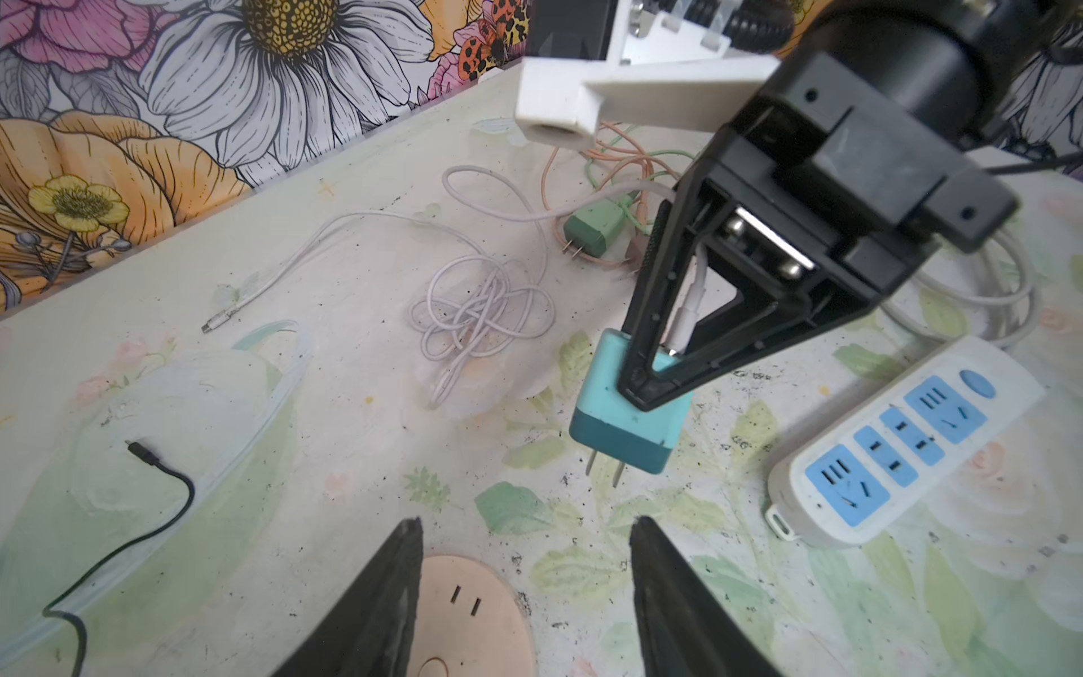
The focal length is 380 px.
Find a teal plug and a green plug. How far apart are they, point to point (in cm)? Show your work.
Teal plug: at (633, 435), depth ≈ 14.9 cm
Green plug: at (592, 227), depth ≈ 34.4 cm
Gap across the image ≈ 12.6 cm
Depth gap = 34.4 − 14.9 = 19.5 cm
Total distance = √(gap across the image² + depth gap²) = √(12.6² + 19.5²) = 23.2 cm
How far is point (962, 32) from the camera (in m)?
0.102
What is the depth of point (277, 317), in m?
0.349
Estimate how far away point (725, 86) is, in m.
0.123
